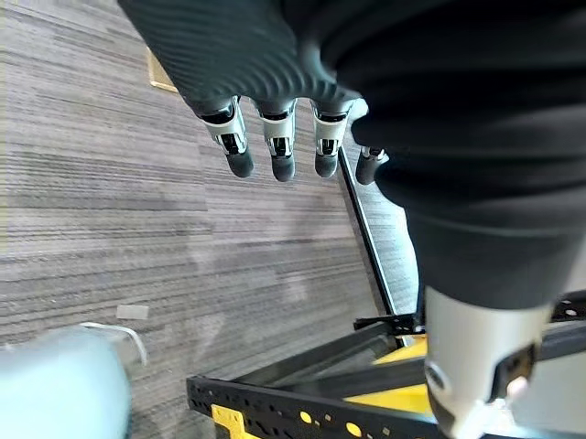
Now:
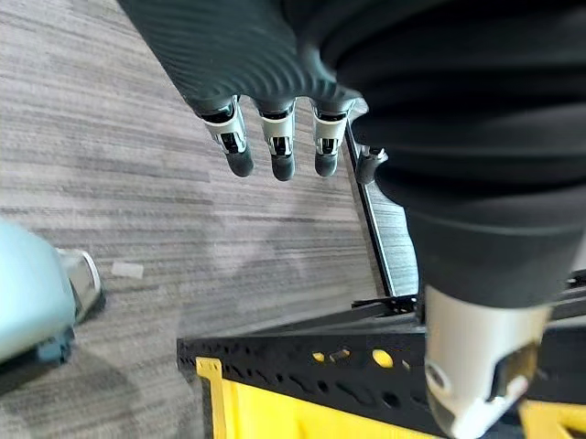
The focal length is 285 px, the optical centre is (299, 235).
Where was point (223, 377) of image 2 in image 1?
[246, 430]
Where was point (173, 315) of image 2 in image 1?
[181, 355]
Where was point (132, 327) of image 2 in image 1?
[140, 372]
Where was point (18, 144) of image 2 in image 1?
[11, 188]
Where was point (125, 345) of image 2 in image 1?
[135, 391]
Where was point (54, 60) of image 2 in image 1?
[41, 95]
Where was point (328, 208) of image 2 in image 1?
[324, 226]
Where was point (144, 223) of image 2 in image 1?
[145, 261]
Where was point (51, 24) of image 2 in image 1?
[36, 56]
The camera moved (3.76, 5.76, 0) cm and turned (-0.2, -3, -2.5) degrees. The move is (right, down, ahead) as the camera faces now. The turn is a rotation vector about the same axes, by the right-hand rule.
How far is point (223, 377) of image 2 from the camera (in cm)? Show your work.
Same point in image 1: (246, 430)
Lens distortion: small
With the camera's turn undone = (246, 430) rotated by (0.2, 3, 2.5) degrees = (253, 425)
Parallax in y = 425 - 377 = 48 px
Pixels from centre = 425 - 235 = 190 px
Depth = (focal length × move down - pixels from centre × move ahead) / parallax = (285 × 5.76 - 190 × 0) / 48 = (1641.6 - 0) / 48 = 1641.6 / 48 = 34.2 cm
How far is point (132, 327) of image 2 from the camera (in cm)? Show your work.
Same point in image 1: (140, 372)
Lens distortion: small
With the camera's turn undone = (140, 372) rotated by (0.2, 3, 2.5) degrees = (154, 360)
Parallax in y = 360 - 327 = 33 px
Pixels from centre = 360 - 235 = 125 px
Depth = (focal length × move down - pixels from centre × move ahead) / parallax = (285 × 5.76 - 125 × 0) / 33 = (1641.6 - 0) / 33 = 1641.6 / 33 = 49.7 cm
